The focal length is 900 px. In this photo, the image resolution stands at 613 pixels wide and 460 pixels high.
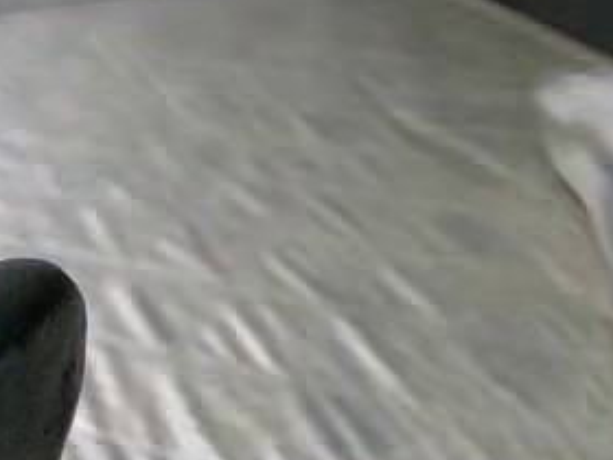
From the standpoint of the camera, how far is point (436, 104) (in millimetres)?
1037

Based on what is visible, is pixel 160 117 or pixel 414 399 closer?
pixel 414 399

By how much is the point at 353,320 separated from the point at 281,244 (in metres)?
0.12

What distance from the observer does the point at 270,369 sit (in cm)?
65.0

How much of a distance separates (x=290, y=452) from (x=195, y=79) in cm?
61.5

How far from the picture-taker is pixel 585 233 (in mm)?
812

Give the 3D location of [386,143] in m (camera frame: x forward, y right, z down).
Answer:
(0.952, 0.084, -0.091)

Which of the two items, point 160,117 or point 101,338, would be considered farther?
point 160,117

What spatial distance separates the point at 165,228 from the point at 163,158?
0.440 feet

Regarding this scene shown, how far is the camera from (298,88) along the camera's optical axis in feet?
3.51

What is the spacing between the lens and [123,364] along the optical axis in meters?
0.65

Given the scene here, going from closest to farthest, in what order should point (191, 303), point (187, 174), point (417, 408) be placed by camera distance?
1. point (417, 408)
2. point (191, 303)
3. point (187, 174)

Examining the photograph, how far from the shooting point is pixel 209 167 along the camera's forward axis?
2.975 ft

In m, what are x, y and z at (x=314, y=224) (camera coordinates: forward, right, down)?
(0.817, 0.007, -0.004)

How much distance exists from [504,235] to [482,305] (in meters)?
0.11

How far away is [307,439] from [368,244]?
24.3 centimetres

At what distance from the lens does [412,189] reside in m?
0.87

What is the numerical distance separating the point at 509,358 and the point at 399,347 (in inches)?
3.24

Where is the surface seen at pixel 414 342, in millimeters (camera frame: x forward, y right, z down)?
(676, 82, 87)

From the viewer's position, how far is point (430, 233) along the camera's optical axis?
2.653ft

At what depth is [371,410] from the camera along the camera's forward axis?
615 mm

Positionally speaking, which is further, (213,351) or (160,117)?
(160,117)

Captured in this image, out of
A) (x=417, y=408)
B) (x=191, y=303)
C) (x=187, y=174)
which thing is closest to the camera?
(x=417, y=408)
